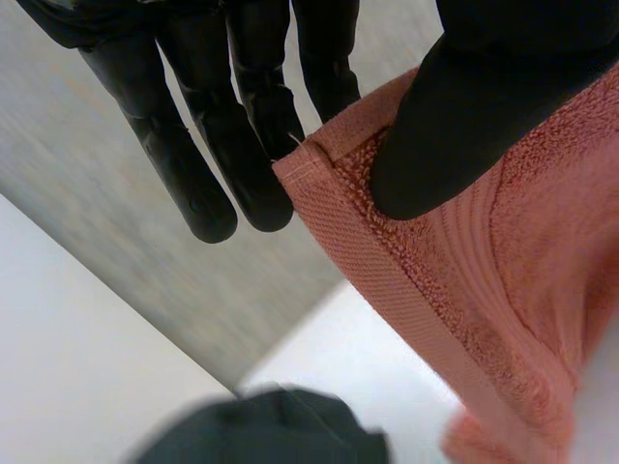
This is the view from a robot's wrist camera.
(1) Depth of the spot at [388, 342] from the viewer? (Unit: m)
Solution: Roughly 0.520 meters from the viewpoint.
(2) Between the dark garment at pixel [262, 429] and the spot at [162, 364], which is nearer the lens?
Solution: The closer one is the dark garment at pixel [262, 429].
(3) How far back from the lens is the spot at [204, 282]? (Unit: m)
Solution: Maybe 0.734 meters.
